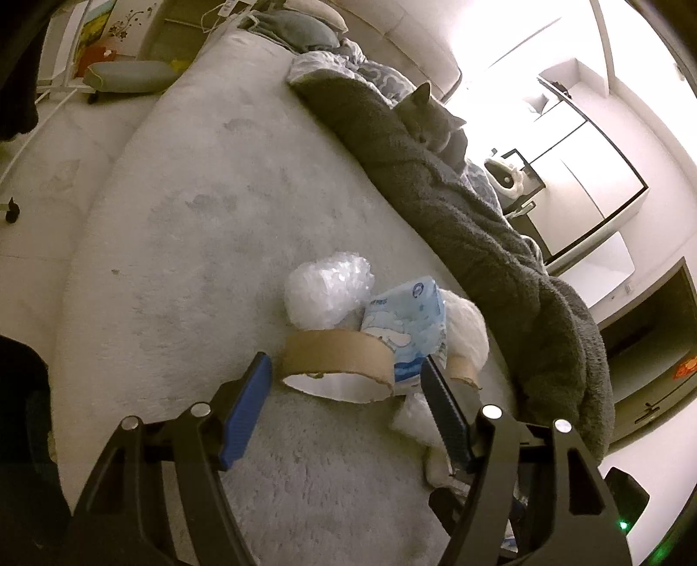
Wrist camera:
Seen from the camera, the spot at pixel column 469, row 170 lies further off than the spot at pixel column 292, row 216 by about 90.9 cm.
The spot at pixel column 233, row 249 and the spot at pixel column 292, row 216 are 6.5 cm apart.
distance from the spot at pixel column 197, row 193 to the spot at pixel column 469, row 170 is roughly 128.9 cm
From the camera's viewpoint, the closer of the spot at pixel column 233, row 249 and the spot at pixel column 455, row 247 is the spot at pixel column 233, row 249.
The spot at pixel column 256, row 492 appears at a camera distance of 8.7 cm.
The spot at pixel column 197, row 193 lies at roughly 15.2 cm from the camera.
